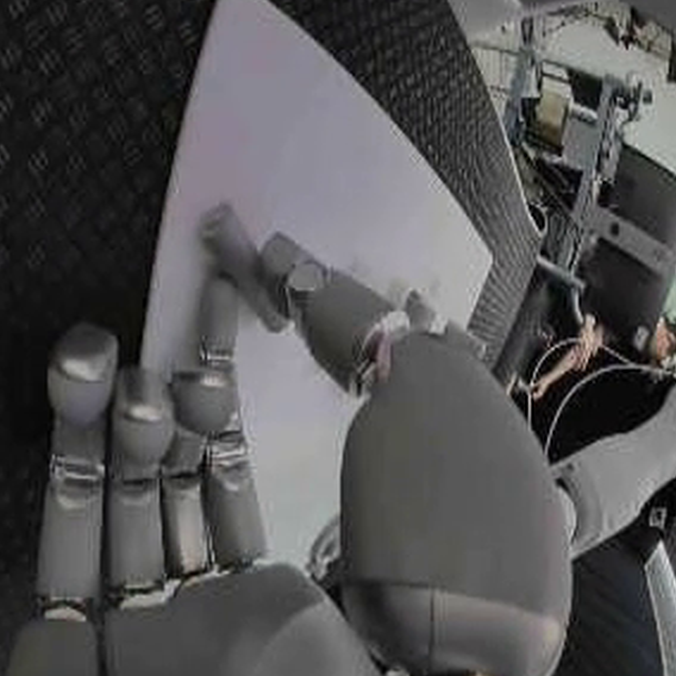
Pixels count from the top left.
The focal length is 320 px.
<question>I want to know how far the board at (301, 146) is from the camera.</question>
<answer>13 cm</answer>
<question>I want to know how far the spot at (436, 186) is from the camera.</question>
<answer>22 cm</answer>
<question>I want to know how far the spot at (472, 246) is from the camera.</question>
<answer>31 cm</answer>
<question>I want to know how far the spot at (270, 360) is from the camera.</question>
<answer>16 cm</answer>
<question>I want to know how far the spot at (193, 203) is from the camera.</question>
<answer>10 cm</answer>
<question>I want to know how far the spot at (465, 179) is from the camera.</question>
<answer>26 cm</answer>
